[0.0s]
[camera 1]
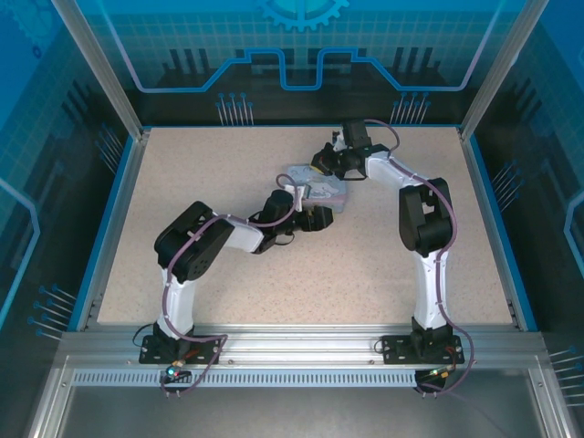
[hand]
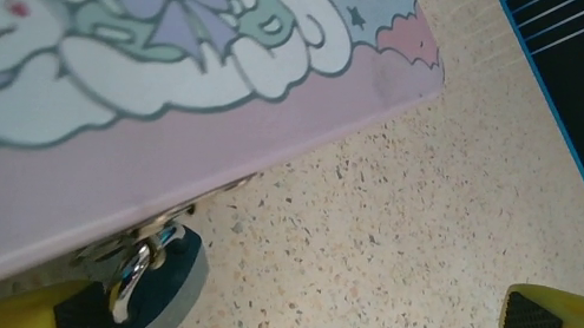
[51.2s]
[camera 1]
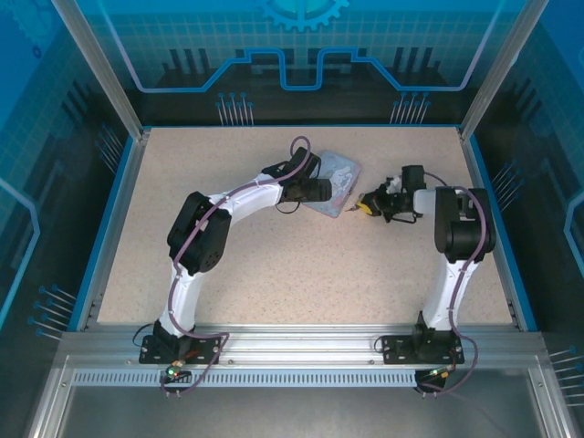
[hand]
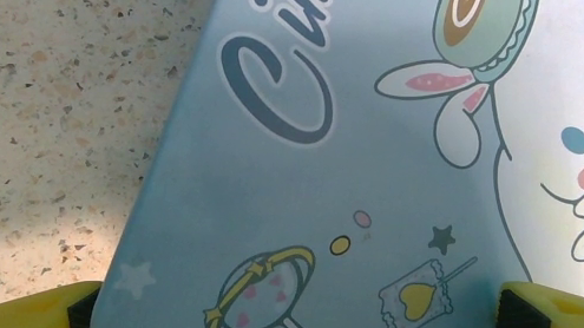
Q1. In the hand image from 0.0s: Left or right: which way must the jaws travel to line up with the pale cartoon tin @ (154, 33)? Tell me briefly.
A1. Left, that's it.

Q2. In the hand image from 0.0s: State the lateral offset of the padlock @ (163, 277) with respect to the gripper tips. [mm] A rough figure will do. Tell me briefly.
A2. Looks like 29 mm to the left.

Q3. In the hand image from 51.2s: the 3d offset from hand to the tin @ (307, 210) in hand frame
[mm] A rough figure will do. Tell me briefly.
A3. 1 mm to the right, 26 mm up and 3 mm back.

